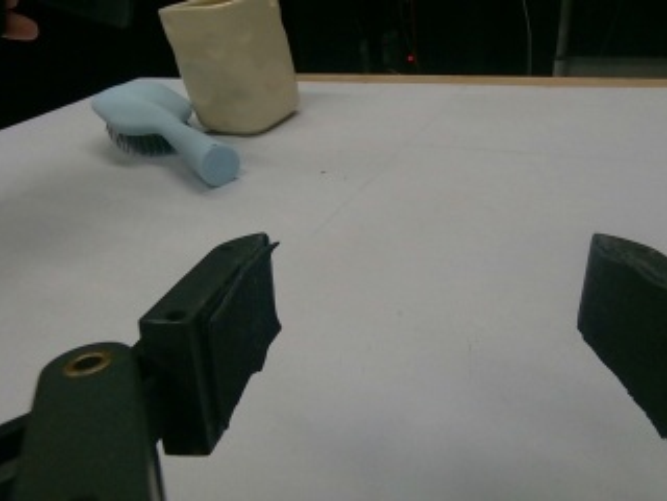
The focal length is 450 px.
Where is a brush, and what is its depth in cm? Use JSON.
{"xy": [157, 130], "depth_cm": 37.5}
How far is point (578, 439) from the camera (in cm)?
14.6
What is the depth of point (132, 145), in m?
0.419
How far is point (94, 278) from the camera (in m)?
0.255
